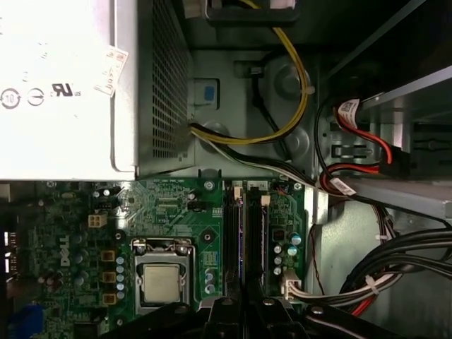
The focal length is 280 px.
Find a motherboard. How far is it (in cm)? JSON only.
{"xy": [114, 251], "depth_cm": 23.1}
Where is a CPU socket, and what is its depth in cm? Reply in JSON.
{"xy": [165, 260], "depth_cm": 22.9}
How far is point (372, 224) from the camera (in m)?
0.248
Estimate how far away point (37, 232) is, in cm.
23.5
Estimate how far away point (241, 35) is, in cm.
20.9
